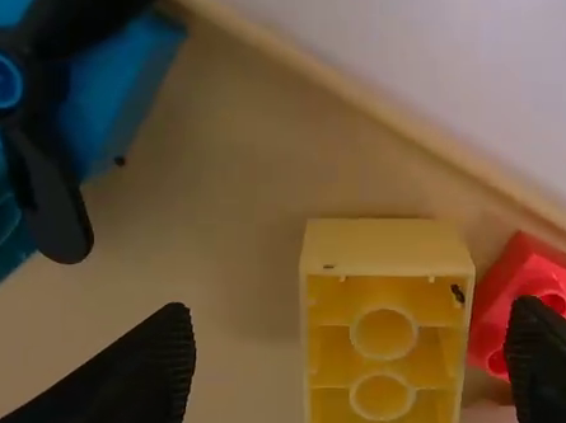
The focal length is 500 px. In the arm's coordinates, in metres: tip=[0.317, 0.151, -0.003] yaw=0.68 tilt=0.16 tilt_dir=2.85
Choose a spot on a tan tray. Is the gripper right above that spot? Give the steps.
Tan tray: at (230, 220)
Spot straight below the gripper: (351, 326)
Gap right in the picture ~ -0.030 m
Gap up in the picture ~ 0.010 m
Picture right, in the arm's axes = (cos(yaw), sin(yaw)) = (cos(0.68), sin(0.68)) = (0.778, 0.629)
Picture up, in the arm's axes = (-sin(yaw), cos(yaw)) = (-0.629, 0.778)
Move = gap right * picture right + gap up * picture up = -0.030 * (0.778, 0.629) + 0.010 * (-0.629, 0.778) = (-0.030, -0.011) m
Target = tip + move = (0.317, 0.151) + (-0.030, -0.011) = (0.287, 0.140) m
Length of the move = sqrt((-0.030)**2 + (-0.011)**2) = 0.032 m
Lined up (within 0.02 m)? 0.032 >= 0.02, so no
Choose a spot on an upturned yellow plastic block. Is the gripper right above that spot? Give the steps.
Upturned yellow plastic block: at (388, 247)
Spot straight below the gripper: (351, 326)
Gap right in the picture ~ 0.006 m
Gap up in the picture ~ 0.013 m
Picture right, in the arm's axes = (cos(yaw), sin(yaw)) = (cos(0.68), sin(0.68)) = (0.778, 0.629)
Picture up, in the arm's axes = (-sin(yaw), cos(yaw)) = (-0.629, 0.778)
Move = gap right * picture right + gap up * picture up = 0.006 * (0.778, 0.629) + 0.013 * (-0.629, 0.778) = (-0.004, 0.014) m
Target = tip + move = (0.317, 0.151) + (-0.004, 0.014) = (0.313, 0.165) m
Length of the move = sqrt((-0.004)**2 + 0.014**2) = 0.015 m
Lined up (within 0.02 m)? 0.015 < 0.02, so yes
